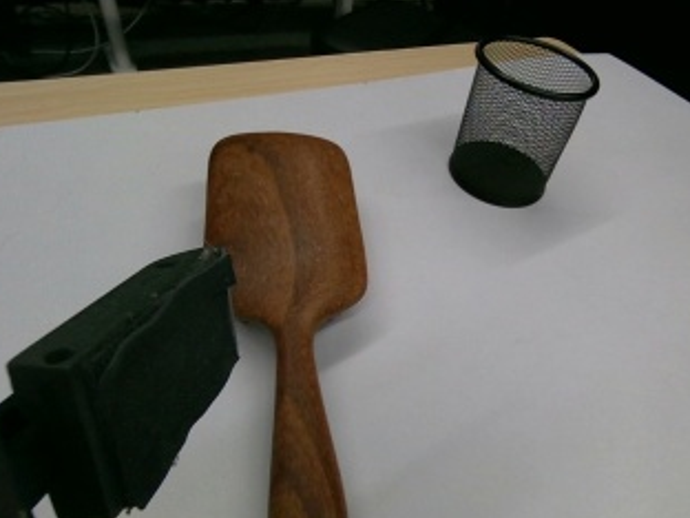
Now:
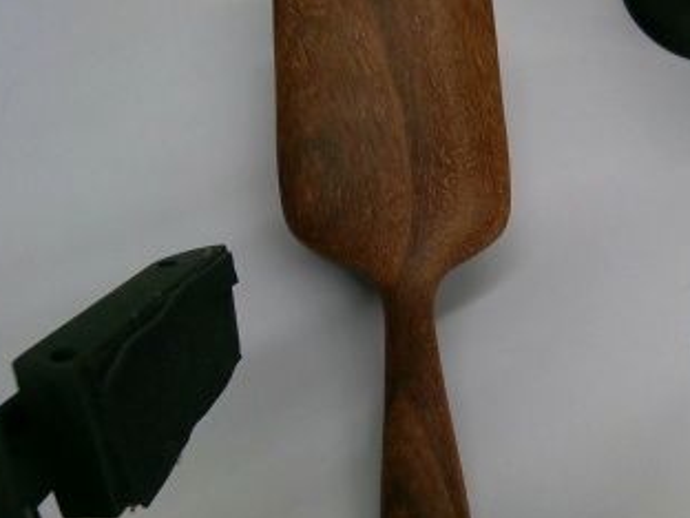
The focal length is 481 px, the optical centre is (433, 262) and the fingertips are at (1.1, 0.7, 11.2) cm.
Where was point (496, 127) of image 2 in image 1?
[353, 232]
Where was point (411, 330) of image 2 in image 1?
[294, 354]
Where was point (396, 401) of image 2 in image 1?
[283, 404]
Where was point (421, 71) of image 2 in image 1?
[301, 201]
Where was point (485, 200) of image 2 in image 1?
[346, 271]
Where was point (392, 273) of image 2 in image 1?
[280, 316]
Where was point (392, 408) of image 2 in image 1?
[280, 410]
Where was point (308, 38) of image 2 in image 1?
[228, 187]
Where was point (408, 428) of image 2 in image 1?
[291, 422]
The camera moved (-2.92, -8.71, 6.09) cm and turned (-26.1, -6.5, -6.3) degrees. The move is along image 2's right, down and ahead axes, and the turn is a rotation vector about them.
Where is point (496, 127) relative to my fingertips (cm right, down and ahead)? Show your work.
Same point in image 1: (353, 232)
Lens distortion: small
Without the rotation = (353, 232) rotated by (26.1, 6.5, 6.3) degrees = (419, -17)
Disparity in y = -17 - 127 = -144 px
Pixels from centre = -17 - 262 = -279 px
Depth = (focal length * move down - pixels from centre * move ahead) / disparity = (481 * (-8.71) - (-279) * 6.09) / (-144) = (-4189.51 - (-1699.11)) / (-144) = -2490.4 / (-144) = 17.3 cm
Right of the camera = (x - centre x) * depth / focal length = (496 - 433) * 17.3 / 481 = 2.3 cm
Down from the camera = (y - centre y) * depth / focal length = (127 - 262) * 17.3 / 481 = -4.9 cm
Offset = (right, down, depth) - fingertips = (2.3, -4.9, 17.3) - (1.1, 0.7, 11.2) = (1.2, -5.6, 6.1) cm
Between the fingers? no
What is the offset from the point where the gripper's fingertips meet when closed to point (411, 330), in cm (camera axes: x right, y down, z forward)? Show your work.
Same point in image 1: (294, 354)
Lens distortion: small
Without the rotation = (294, 354) rotated by (26.1, 6.5, 6.3) degrees = (353, 118)
Disparity in y = 118 - 330 = -212 px
Pixels from centre = 118 - 262 = -144 px
Depth = (focal length * move down - pixels from centre * move ahead) / disparity = (481 * (-8.71) - (-144) * 6.09) / (-212) = (-4189.51 - (-876.96)) / (-212) = -3312.55 / (-212) = 15.6 cm
Right of the camera = (x - centre x) * depth / focal length = (411 - 433) * 15.6 / 481 = -0.7 cm
Down from the camera = (y - centre y) * depth / focal length = (330 - 262) * 15.6 / 481 = 2.2 cm
Offset = (right, down, depth) - fingertips = (-0.7, 2.2, 15.6) - (1.1, 0.7, 11.2) = (-1.8, 1.5, 4.4) cm
Between the fingers? no
